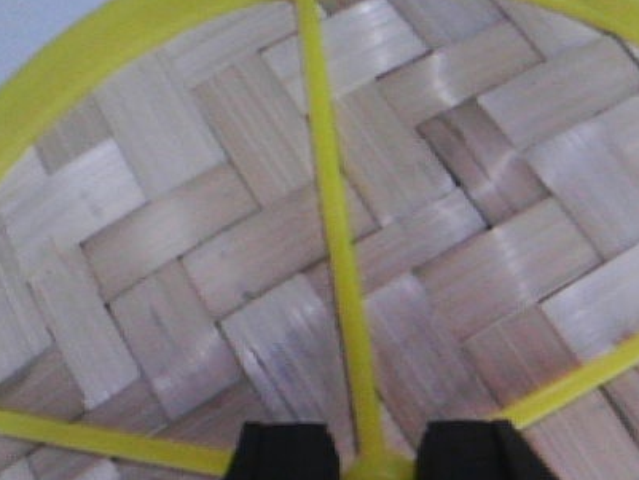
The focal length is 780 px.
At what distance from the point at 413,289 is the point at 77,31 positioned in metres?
0.08

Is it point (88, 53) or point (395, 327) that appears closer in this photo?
point (395, 327)

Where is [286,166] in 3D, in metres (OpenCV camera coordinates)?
(-0.007, -0.015, 0.157)

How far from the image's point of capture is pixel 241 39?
0.17m

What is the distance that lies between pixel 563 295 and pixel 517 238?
0.01 m

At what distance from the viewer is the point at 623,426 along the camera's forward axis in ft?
0.45

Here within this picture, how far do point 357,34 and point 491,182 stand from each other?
43mm

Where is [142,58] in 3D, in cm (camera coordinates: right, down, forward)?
(-3.6, -3.7, 16.8)

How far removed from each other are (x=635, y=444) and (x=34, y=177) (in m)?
0.13

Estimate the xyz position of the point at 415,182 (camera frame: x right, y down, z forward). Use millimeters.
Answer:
(19, -11, 155)

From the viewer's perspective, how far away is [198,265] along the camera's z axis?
6.08 inches

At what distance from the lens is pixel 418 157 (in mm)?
157

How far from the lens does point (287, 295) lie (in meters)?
0.15

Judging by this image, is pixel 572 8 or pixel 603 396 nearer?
pixel 603 396

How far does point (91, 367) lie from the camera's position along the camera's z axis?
0.495 ft

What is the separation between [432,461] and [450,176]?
6.8 cm

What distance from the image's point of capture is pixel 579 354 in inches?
5.59

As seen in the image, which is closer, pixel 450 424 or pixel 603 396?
pixel 450 424

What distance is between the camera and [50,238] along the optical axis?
16.1cm

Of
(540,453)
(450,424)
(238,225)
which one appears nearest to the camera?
(450,424)

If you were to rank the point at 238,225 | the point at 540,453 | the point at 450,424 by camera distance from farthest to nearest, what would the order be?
the point at 238,225 > the point at 540,453 > the point at 450,424

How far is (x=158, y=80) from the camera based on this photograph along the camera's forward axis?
166 millimetres

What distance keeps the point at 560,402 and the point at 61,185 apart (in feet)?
0.35
